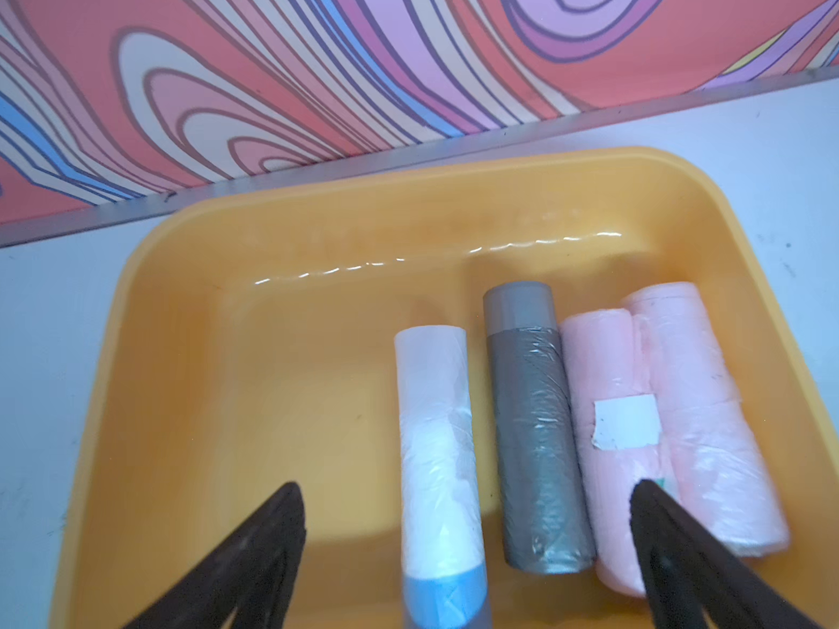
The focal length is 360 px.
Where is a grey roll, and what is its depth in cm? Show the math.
Pixel: (537, 431)
Opposite edges: (496, 431), (571, 425)
Size in the image = sqrt((571 - 496)**2 + (431 - 425)**2) = 75 px
Physical size ~ 4.3 cm
Distance = focal length * physical size / size in the image = 360 * 4.3 / 75 = 20.6 cm
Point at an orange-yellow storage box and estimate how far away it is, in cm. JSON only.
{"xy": [448, 174], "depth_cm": 21.9}
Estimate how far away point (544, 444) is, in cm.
19.9
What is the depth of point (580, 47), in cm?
30.3
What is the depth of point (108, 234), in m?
0.29
